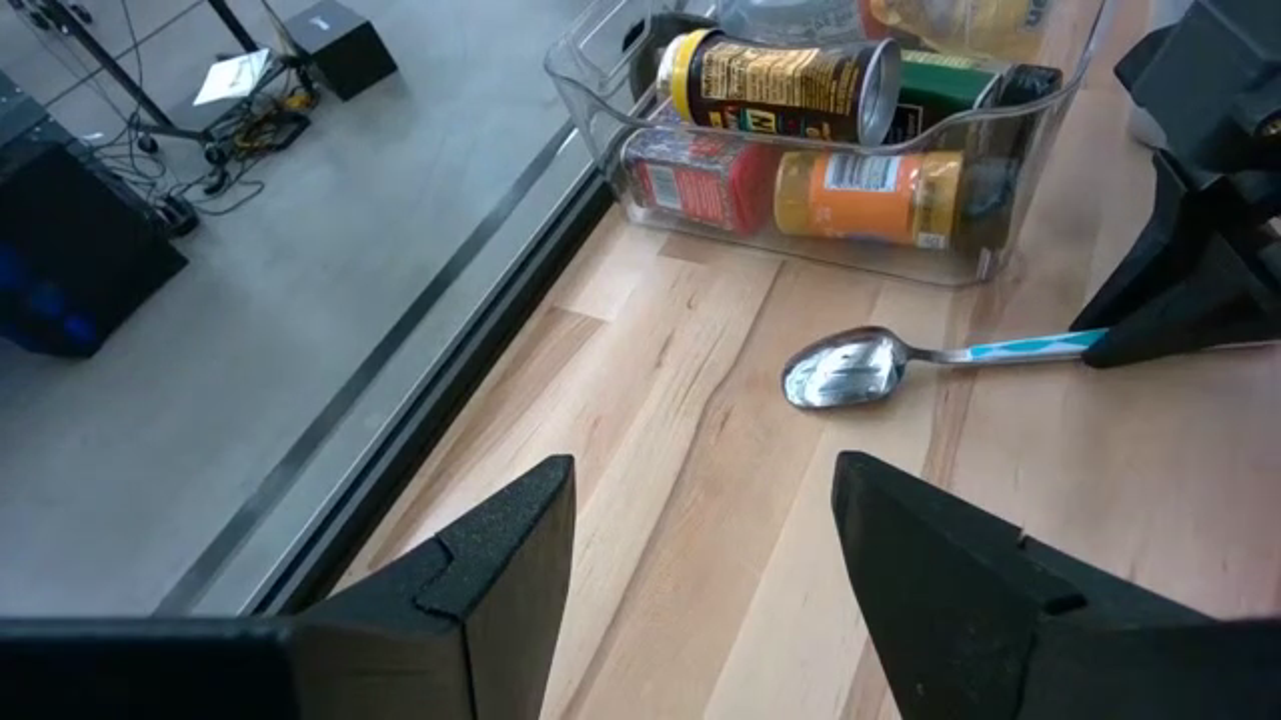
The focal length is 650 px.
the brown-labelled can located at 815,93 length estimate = 4.9 in
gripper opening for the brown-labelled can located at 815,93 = 1.5 in
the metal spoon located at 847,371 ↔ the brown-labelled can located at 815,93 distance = 5.2 in
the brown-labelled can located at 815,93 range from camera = 11.9 in
